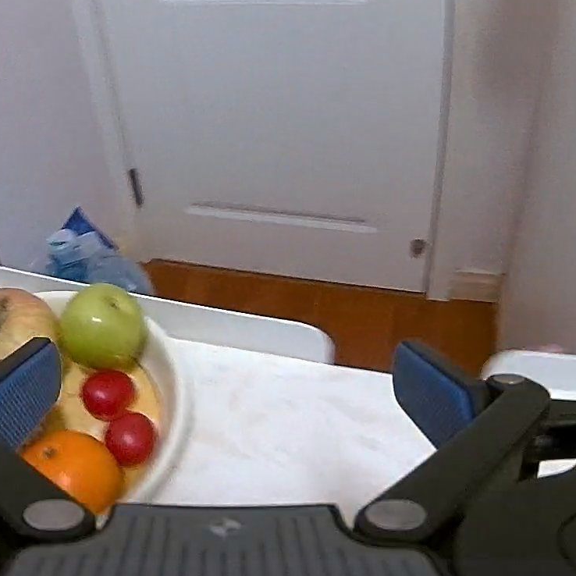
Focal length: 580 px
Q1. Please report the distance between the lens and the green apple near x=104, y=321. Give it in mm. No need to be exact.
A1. 344

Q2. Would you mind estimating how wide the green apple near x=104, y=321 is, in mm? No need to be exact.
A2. 54

